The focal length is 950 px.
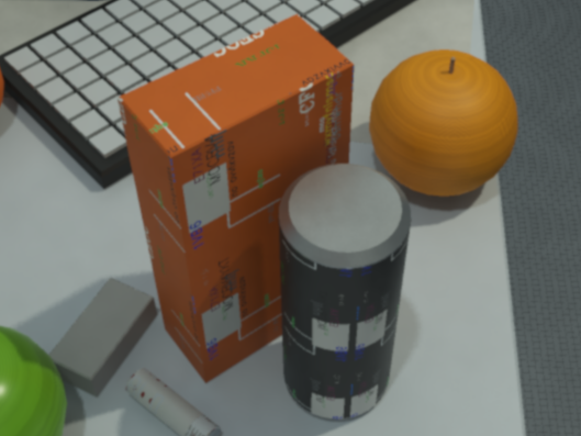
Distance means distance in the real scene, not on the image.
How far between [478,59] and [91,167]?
0.751 ft

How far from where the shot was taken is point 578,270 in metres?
1.342

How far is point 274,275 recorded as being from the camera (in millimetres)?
449

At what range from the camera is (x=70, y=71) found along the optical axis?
0.596 meters

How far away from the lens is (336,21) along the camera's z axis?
0.629 metres

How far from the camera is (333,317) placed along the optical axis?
1.283ft

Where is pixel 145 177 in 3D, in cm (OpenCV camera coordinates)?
(-5.9, -1.7, 38.8)

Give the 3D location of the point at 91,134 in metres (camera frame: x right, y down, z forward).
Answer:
(-0.117, -0.049, 0.563)

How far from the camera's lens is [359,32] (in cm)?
63.8

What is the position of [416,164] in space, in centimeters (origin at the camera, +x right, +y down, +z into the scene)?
(6.8, -2.9, 50.8)

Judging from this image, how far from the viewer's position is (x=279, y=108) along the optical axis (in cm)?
36.7

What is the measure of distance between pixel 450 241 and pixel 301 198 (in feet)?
0.581

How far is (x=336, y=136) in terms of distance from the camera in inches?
15.92

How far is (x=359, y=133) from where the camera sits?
58.4 cm
